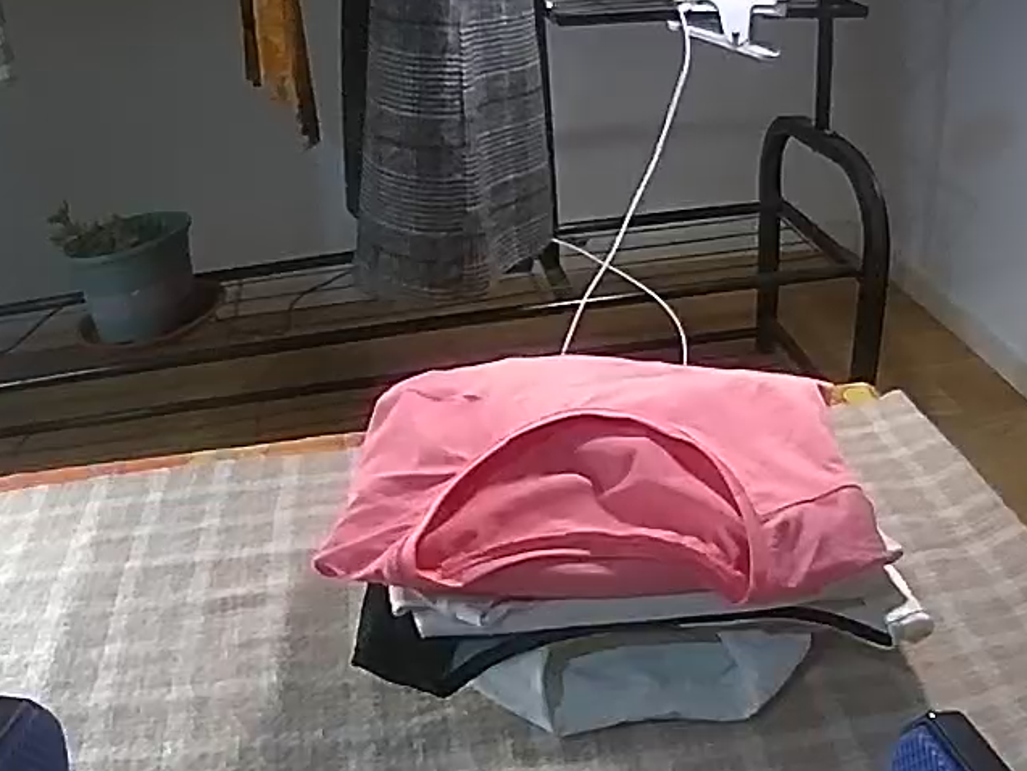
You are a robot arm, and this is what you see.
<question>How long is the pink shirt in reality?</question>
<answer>about 0.264 meters</answer>
